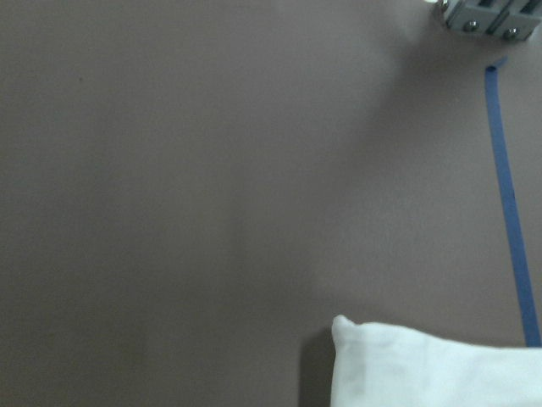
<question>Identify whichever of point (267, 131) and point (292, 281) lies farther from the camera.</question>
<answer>point (267, 131)</answer>
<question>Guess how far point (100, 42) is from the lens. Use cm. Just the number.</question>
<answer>25.8</answer>
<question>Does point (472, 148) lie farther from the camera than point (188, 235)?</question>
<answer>yes</answer>
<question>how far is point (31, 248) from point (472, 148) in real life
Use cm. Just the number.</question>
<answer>27.2</answer>
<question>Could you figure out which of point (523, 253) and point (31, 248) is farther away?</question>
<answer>point (523, 253)</answer>
